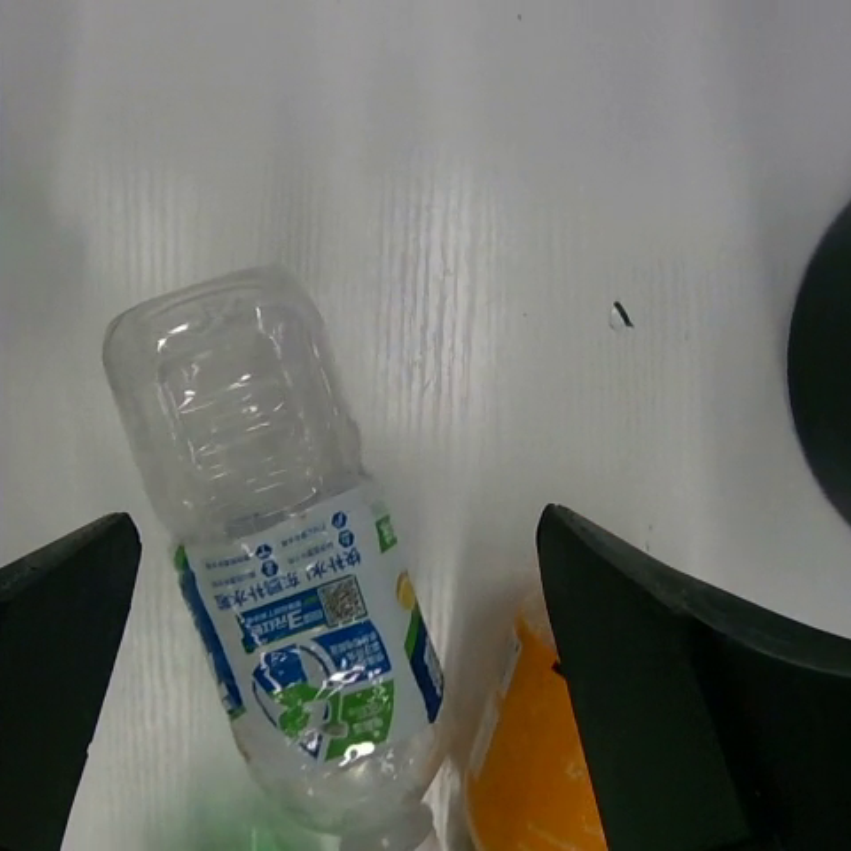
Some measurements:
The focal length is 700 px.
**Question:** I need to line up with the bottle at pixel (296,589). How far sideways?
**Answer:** Left 0.012 m

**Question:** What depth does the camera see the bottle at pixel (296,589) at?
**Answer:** Approx. 0.191 m

